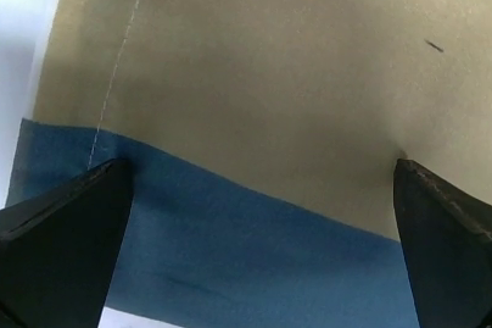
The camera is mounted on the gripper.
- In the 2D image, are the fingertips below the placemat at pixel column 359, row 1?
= yes
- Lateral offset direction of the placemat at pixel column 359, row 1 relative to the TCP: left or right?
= right
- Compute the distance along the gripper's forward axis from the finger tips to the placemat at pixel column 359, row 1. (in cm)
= 2.4
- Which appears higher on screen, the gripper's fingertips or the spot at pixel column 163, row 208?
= the gripper's fingertips
